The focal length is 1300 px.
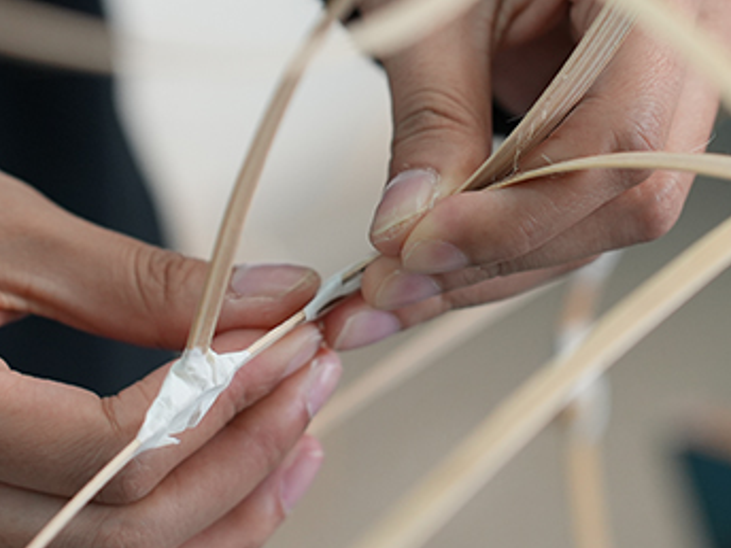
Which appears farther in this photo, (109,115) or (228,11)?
(228,11)

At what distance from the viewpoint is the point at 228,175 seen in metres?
0.58

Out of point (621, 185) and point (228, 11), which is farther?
point (228, 11)

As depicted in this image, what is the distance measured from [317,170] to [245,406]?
49 centimetres

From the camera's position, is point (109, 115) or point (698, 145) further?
point (109, 115)

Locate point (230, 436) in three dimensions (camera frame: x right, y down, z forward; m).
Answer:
(-0.03, 0.03, 0.25)

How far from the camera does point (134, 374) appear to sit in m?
0.40

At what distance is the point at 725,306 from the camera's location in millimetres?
1210

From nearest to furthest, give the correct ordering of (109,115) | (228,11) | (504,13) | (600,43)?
(600,43) → (504,13) → (109,115) → (228,11)

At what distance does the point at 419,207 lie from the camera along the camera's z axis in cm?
25

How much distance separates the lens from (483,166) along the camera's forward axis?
249 millimetres

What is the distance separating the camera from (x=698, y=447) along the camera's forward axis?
2.25ft

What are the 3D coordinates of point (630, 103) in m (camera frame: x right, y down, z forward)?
(0.05, -0.03, 0.24)

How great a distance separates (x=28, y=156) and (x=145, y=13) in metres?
0.50

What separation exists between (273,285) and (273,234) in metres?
0.20

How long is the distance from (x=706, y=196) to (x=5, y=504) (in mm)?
209

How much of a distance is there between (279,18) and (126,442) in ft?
1.54

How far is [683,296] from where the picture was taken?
238mm

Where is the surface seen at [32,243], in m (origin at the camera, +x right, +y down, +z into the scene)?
(-0.06, -0.01, 0.26)

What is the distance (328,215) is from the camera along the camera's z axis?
617mm

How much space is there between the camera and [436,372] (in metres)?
1.22

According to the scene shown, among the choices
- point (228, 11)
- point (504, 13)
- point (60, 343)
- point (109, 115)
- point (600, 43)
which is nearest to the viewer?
point (600, 43)

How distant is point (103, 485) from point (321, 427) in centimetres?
10
